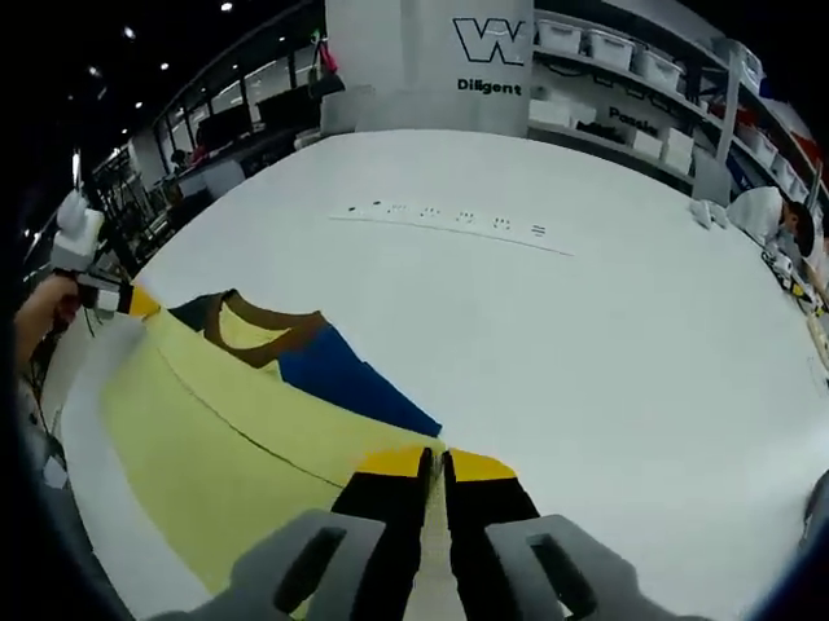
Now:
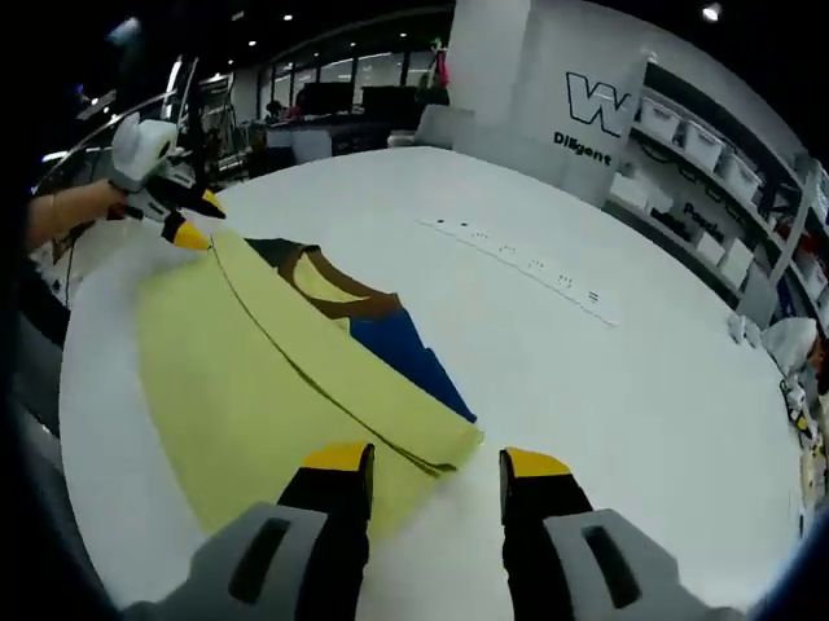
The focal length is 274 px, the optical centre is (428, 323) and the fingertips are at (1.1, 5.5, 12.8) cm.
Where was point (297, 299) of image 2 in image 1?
[225, 358]
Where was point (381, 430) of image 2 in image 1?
[330, 475]
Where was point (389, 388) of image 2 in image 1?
[329, 426]
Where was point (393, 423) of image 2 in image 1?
[340, 464]
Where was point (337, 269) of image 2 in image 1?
[256, 307]
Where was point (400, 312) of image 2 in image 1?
[327, 330]
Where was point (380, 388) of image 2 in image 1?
[324, 428]
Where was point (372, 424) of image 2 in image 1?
[320, 472]
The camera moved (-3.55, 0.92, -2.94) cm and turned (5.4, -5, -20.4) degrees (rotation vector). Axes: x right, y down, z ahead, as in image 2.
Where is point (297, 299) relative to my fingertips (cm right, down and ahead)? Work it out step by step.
Match in image 1: (225, 358)
Lens distortion: too large to triangulate
Depth ≈ 21.7 cm
Right of the camera ≈ -11.4 cm
Down from the camera ≈ -2.1 cm
From the fingertips = (right, down, depth) - fingertips = (-11.4, -2.1, 21.7) - (1.1, 5.5, 12.8) = (-12.5, -7.6, 8.9) cm
Between the fingers? no
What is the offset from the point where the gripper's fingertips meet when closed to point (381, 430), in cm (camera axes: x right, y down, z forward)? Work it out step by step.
Match in image 1: (330, 475)
Lens distortion: too large to triangulate
Depth ≈ 14.9 cm
Right of the camera ≈ -2.8 cm
Down from the camera ≈ 6.2 cm
From the fingertips = (right, down, depth) - fingertips = (-2.8, 6.2, 14.9) - (1.1, 5.5, 12.8) = (-3.9, 0.7, 2.1) cm
Between the fingers? no
